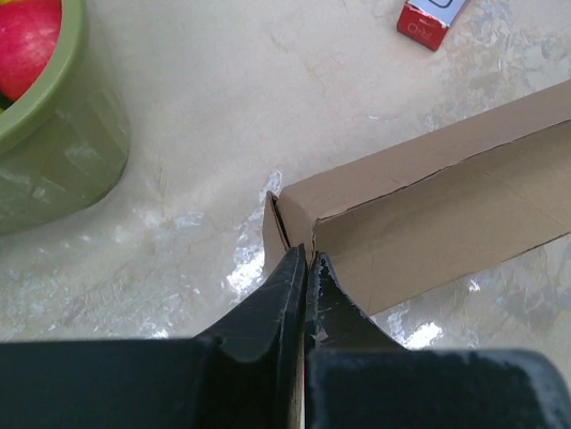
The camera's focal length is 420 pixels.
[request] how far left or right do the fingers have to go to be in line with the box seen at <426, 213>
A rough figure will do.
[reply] It's 5cm right.
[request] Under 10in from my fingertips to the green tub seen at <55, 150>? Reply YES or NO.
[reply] YES
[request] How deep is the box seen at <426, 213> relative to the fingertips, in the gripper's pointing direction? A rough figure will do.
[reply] 3cm from the fingertips.
